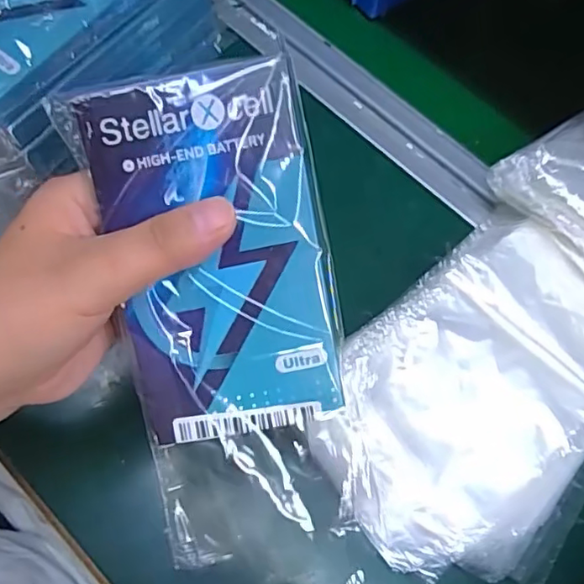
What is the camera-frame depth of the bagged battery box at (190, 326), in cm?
23.2
